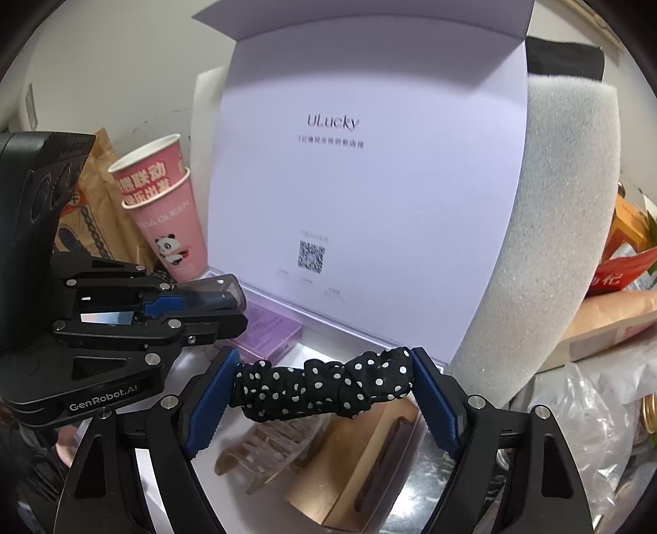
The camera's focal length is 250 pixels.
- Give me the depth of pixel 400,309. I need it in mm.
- From the lens, pixel 400,309 is about 154 mm away.
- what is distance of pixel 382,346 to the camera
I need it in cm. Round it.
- The camera is separated from pixel 382,346 by 17 cm.
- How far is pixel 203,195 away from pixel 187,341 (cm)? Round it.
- The real-world distance between pixel 203,195 and pixel 187,341 is approximately 18 cm.
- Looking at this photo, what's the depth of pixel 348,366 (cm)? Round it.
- In this image, the depth of pixel 348,366 is roughly 10 cm.
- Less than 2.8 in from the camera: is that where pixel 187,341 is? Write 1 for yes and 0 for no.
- 0
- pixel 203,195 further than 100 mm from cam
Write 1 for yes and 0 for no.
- 1
